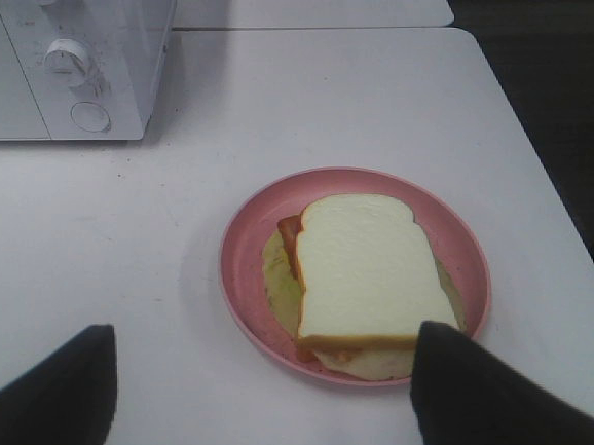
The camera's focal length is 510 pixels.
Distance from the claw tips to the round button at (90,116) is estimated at 43.6cm.
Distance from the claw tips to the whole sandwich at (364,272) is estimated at 26.0cm.
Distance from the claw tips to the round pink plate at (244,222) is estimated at 32.4cm.
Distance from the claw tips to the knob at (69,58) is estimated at 39.1cm.
